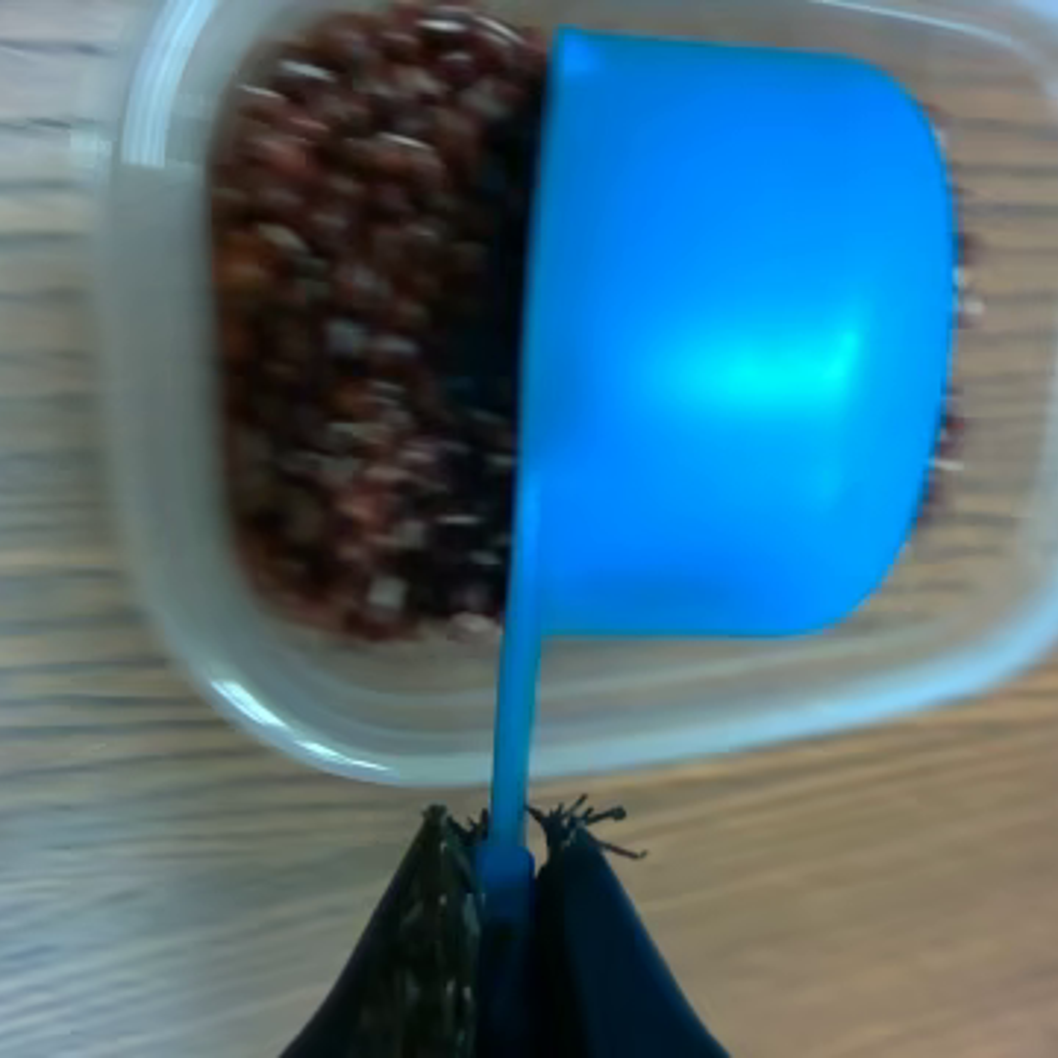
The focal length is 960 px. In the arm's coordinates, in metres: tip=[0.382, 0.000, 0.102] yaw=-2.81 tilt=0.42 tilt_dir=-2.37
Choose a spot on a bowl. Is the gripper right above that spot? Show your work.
Bowl: at (1033, 72)
Spot straight below the gripper: (331, 569)
Offset right in the picture ≈ 0.171 m
Offset up in the picture ≈ 0.106 m
Picture right, in the arm's axes = (cos(yaw), sin(yaw)) = (cos(-2.81), sin(-2.81)) = (-0.946, -0.326)
Picture up, in the arm's axes = (-sin(yaw), cos(yaw)) = (0.326, -0.946)
Move = offset right × picture right + offset up × picture up = 0.171 × (-0.946, -0.326) + 0.106 × (0.326, -0.946) = (-0.127, -0.156) m
Goal = tip + move = (0.382, 0.000) + (-0.127, -0.156) = (0.255, -0.156) m
Length of the move = √((-0.127)² + (-0.156)²) = 0.201 m
Lined up (within 0.02 m)? 0.201 ≥ 0.02, so no
